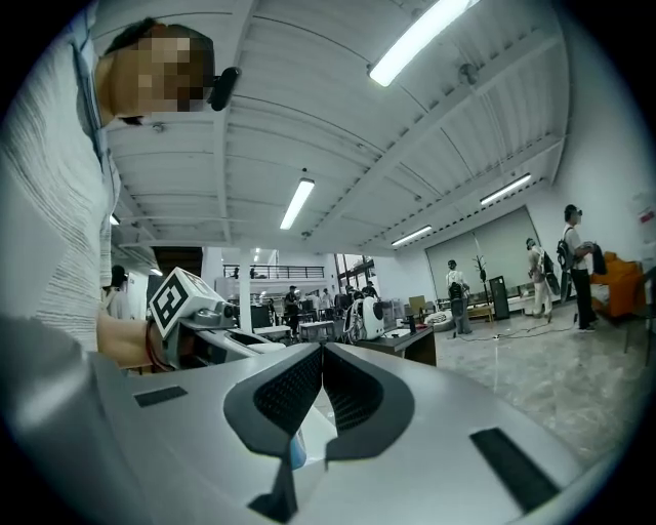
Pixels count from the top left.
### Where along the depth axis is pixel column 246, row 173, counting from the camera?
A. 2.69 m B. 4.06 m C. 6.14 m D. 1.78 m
D.

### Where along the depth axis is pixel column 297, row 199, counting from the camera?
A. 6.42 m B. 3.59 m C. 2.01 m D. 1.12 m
C.

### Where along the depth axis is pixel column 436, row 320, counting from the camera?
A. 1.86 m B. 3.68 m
B.

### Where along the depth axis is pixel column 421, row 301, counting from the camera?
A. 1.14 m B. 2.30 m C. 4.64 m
C.

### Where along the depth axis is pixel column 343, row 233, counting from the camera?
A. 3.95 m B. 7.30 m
A.

